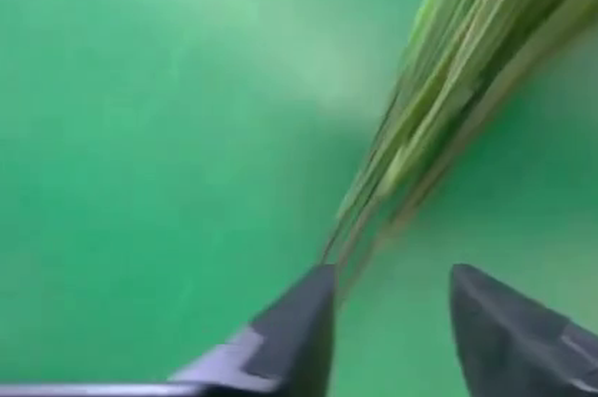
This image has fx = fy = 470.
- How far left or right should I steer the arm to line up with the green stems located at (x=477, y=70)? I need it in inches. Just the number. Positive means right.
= 0.9
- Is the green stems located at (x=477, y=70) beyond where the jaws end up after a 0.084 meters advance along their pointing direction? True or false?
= False
